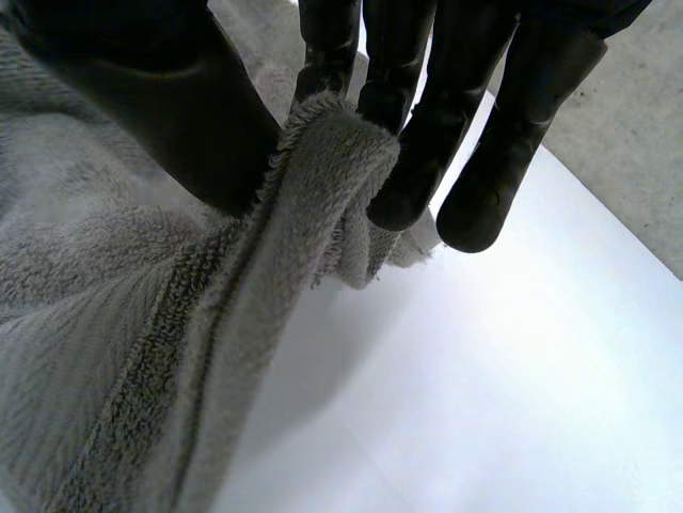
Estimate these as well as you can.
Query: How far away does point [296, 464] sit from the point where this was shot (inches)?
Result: 7.4 inches
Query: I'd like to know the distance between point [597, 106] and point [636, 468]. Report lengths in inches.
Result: 17.6 inches
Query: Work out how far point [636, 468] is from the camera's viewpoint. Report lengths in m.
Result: 0.283 meters
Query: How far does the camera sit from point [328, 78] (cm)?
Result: 13.8 centimeters
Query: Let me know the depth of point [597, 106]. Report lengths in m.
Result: 0.542 meters
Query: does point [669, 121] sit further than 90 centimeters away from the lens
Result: No
